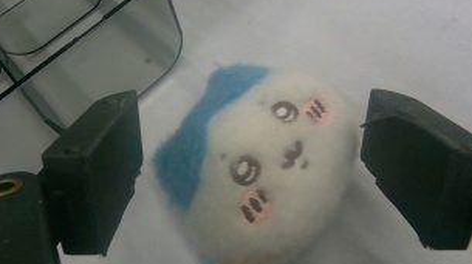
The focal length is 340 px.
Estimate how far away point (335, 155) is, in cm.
9.5
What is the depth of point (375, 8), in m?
0.15
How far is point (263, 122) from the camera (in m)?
0.10
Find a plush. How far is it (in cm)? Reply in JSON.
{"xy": [254, 158], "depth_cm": 9.2}
